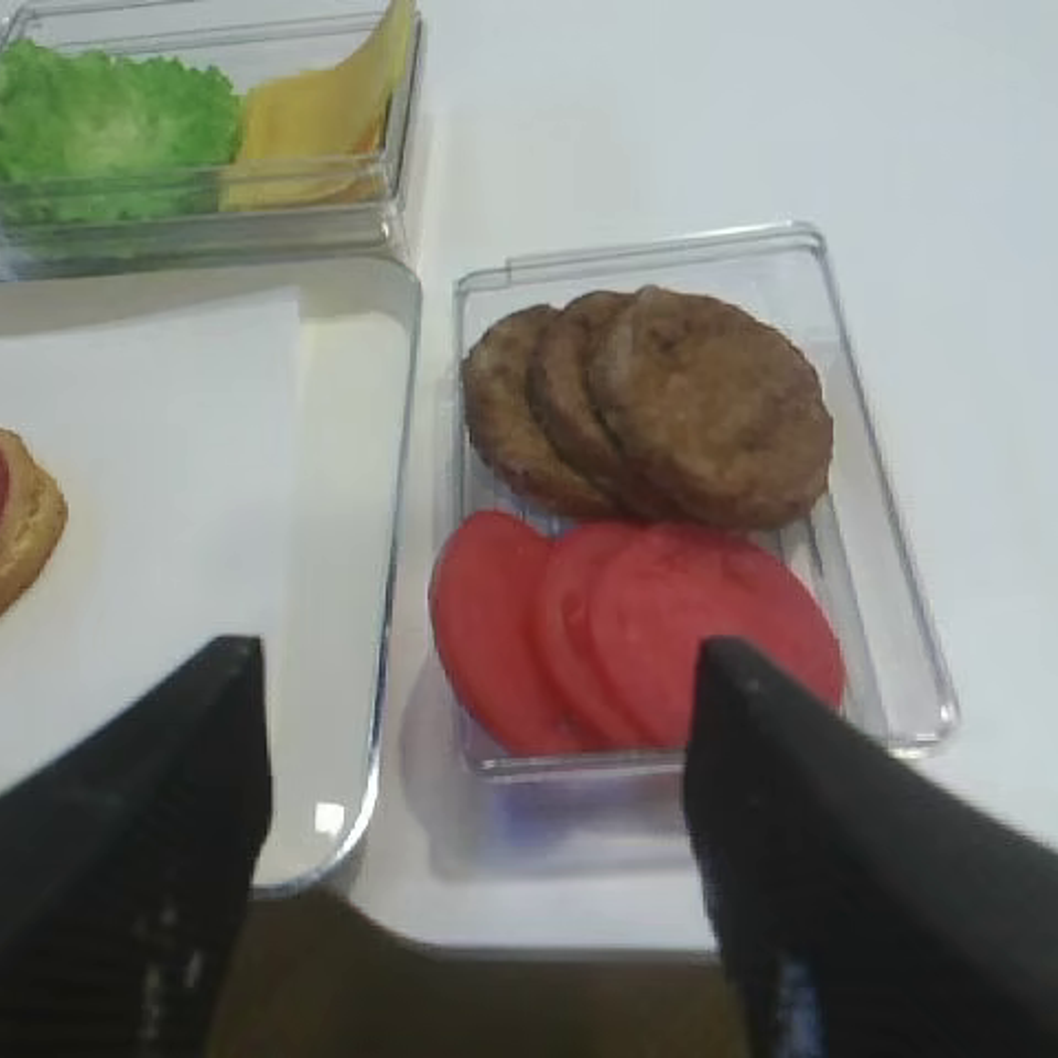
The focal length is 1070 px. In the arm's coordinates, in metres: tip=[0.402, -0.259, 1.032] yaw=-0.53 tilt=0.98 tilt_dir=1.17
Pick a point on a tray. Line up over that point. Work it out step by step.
Tray: at (347, 554)
Where the gripper would land: (627, 1031)
Error right in the picture ≈ -0.089 m
Error up in the picture ≈ 0.154 m
Picture right, in the arm's axes = (cos(yaw), sin(yaw)) = (cos(-0.53), sin(-0.53)) = (0.863, -0.506)
Picture up, in the arm's axes = (-sin(yaw), cos(yaw)) = (0.506, 0.863)
Move = error right × picture right + error up × picture up = -0.089 × (0.863, -0.506) + 0.154 × (0.506, 0.863) = (0.001, 0.178) m
New position = tip + move = (0.402, -0.259) + (0.001, 0.178) = (0.403, -0.081) m
Distance to move = √(0.001² + 0.178²) = 0.178 m
Lined up before moving (within 0.02 m)? 0.178 ≥ 0.02, so no
